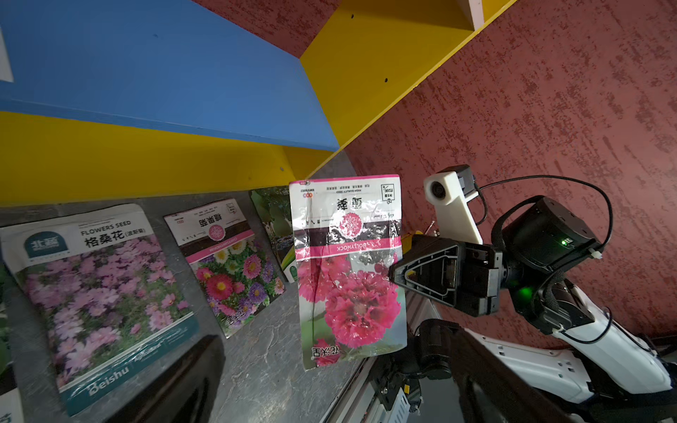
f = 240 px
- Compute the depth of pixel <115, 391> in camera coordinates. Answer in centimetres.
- about 22.3 cm
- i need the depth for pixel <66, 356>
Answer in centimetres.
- about 20.8 cm
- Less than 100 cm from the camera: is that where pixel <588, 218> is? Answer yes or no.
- yes
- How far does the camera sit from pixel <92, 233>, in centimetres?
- about 25.6 cm
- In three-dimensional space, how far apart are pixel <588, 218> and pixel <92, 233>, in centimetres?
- about 89.6 cm
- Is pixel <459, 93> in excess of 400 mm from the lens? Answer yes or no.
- yes
